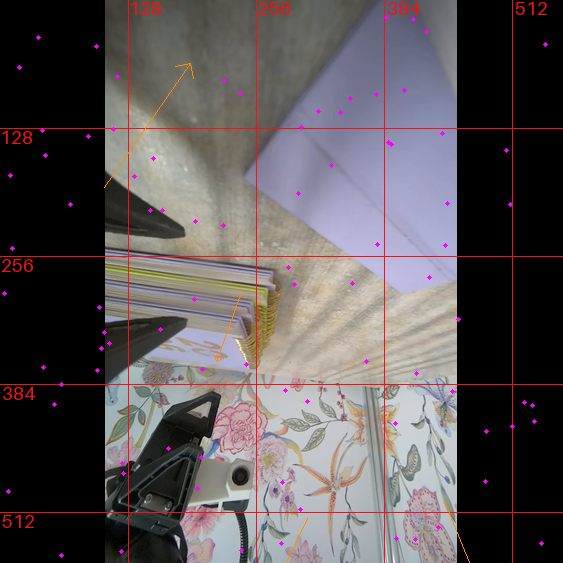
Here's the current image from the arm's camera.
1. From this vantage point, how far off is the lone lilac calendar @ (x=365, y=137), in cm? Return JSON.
{"estimate_cm": 8.1}
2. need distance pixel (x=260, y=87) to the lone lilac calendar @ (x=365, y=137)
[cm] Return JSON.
{"estimate_cm": 4.2}
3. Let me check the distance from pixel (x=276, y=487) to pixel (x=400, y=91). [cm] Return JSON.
{"estimate_cm": 83.7}
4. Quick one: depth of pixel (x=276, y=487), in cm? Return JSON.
{"estimate_cm": 56.8}
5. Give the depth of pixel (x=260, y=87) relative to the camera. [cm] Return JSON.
{"estimate_cm": 7.2}
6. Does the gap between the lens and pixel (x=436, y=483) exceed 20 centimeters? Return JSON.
{"estimate": true}
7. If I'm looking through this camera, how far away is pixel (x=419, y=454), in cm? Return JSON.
{"estimate_cm": 51.2}
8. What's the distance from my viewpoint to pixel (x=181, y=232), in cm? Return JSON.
{"estimate_cm": 8.9}
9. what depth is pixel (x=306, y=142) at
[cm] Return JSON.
{"estimate_cm": 8.4}
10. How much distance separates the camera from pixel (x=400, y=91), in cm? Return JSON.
{"estimate_cm": 6.8}
